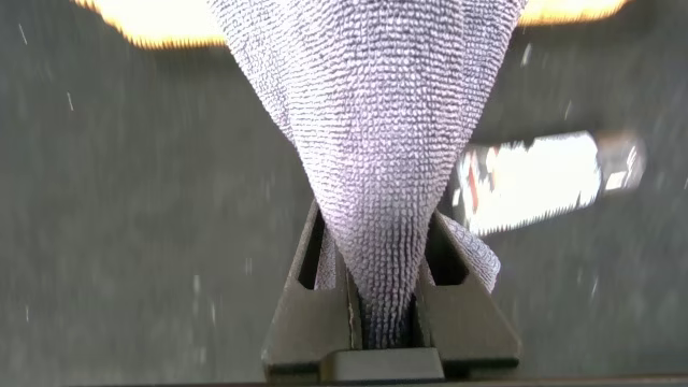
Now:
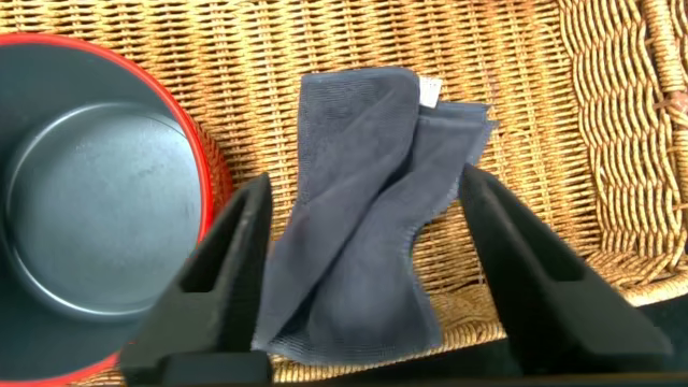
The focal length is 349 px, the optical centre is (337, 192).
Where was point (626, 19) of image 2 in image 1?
out of view
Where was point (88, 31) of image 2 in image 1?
out of view
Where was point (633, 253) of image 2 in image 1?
out of view
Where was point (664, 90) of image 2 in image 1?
out of view
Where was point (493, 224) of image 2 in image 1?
on the gripper
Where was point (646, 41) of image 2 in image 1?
out of view
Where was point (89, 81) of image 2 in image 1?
out of view
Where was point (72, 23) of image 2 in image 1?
out of view
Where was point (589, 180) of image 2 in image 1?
out of view
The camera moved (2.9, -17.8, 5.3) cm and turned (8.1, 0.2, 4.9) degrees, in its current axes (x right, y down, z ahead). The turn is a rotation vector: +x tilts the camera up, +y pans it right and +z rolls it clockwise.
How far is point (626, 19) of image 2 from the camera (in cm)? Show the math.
In image 1: out of view, so can't triangulate
Depth by eye ≈ 20.1 cm
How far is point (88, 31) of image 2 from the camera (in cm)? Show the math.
In image 1: out of view, so can't triangulate
Depth by eye ≈ 21.3 cm
